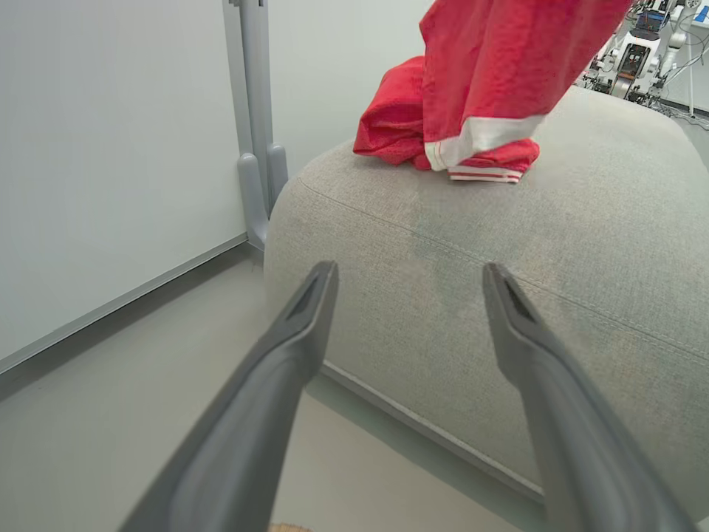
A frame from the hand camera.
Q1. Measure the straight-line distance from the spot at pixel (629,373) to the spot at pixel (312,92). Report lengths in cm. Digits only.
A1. 71.7

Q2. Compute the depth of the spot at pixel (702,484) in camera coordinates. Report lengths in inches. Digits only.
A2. 10.1

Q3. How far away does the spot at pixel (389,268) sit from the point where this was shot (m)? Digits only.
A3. 0.350

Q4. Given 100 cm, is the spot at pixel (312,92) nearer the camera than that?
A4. Yes.

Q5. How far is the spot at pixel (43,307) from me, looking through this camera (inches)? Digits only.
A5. 20.3

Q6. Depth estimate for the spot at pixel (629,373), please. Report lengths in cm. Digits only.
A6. 26.0

